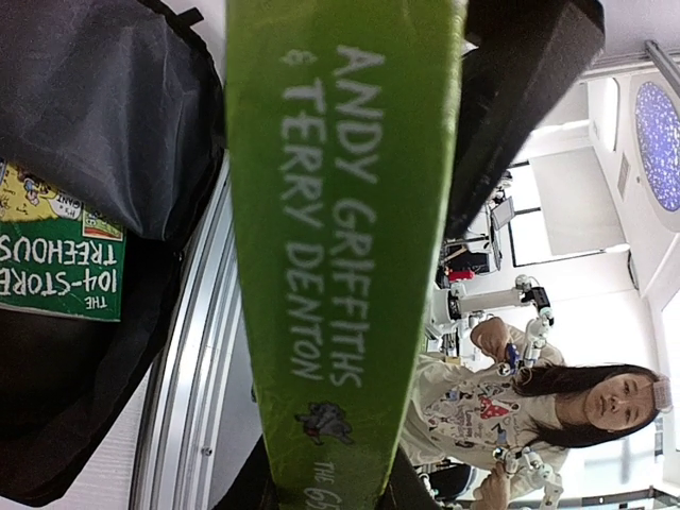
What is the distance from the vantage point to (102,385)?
0.732 ft

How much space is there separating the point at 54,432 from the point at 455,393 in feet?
3.15

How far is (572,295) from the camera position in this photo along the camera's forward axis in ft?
12.71

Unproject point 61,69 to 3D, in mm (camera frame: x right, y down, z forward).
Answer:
(-178, -118, 172)

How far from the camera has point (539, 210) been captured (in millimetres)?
4687

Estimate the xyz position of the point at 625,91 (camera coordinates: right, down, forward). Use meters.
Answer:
(3.352, -1.782, 2.901)

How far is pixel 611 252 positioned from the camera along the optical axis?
3.81 metres

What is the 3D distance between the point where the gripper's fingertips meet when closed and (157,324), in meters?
0.21

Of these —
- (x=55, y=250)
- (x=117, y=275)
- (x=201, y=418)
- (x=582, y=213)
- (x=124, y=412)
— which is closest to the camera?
(x=55, y=250)

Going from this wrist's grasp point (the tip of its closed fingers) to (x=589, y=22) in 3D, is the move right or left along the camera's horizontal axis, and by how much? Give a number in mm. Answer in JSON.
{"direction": "right", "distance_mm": 73}

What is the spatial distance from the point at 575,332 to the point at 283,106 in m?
4.76

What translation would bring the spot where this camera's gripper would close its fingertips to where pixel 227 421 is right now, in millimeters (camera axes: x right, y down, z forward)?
(-125, 157, 299)

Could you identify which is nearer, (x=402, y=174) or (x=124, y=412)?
(x=402, y=174)

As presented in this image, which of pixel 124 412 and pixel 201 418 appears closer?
pixel 124 412

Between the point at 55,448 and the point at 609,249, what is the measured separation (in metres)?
5.28

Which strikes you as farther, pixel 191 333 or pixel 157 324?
pixel 191 333

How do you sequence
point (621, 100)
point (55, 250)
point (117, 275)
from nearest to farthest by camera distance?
point (55, 250) < point (117, 275) < point (621, 100)

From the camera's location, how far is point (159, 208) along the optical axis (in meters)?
0.25

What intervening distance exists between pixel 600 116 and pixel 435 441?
509.0 cm

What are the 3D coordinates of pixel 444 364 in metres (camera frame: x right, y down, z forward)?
(0.345, 0.354, 1.025)

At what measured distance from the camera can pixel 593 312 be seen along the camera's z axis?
11.808ft

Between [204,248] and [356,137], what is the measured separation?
408 mm

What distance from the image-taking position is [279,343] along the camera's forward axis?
0.166ft

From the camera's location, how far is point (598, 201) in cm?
413.9

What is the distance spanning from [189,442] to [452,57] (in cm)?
42.0

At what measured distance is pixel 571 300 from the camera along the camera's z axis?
385.8cm

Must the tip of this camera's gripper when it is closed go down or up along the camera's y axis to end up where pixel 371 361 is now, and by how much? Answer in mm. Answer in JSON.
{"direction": "up", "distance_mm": 36}
